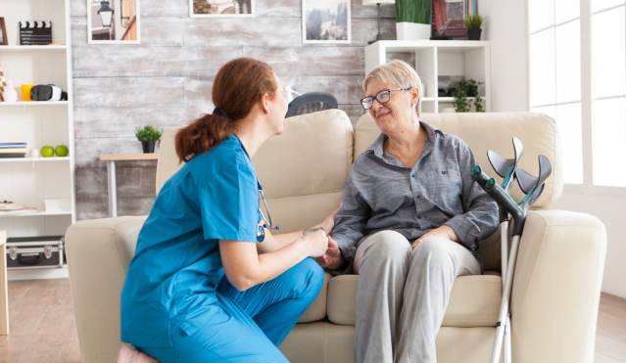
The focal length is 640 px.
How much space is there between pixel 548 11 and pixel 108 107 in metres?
3.12

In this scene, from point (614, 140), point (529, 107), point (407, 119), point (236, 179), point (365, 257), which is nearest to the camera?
point (236, 179)

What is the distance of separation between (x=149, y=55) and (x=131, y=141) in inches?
25.6

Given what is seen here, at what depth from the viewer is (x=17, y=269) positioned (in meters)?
4.33

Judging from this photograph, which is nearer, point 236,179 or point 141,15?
point 236,179

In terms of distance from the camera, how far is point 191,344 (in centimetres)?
153

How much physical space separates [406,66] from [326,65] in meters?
2.78

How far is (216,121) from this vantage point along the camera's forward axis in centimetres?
158

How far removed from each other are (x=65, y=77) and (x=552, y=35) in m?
3.37

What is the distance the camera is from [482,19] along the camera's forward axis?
4890 mm

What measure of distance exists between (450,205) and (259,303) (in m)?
0.72

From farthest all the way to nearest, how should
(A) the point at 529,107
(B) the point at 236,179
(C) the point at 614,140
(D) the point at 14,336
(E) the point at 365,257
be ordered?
(A) the point at 529,107 > (C) the point at 614,140 > (D) the point at 14,336 > (E) the point at 365,257 > (B) the point at 236,179

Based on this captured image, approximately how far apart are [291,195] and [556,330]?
43.2 inches

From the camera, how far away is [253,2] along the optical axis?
484cm

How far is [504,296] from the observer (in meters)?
1.76

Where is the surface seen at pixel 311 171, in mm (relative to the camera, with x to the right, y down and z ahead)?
(-7, -37, 2446)

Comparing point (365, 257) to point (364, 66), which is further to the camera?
point (364, 66)

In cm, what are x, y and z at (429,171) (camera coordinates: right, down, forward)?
(38, -3, 210)

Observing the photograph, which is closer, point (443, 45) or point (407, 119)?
point (407, 119)

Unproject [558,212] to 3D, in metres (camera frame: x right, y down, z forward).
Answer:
(0.72, 0.09, 1.87)

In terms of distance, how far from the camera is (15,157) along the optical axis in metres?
4.44

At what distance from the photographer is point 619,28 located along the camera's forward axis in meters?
3.38

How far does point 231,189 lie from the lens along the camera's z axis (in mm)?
1495
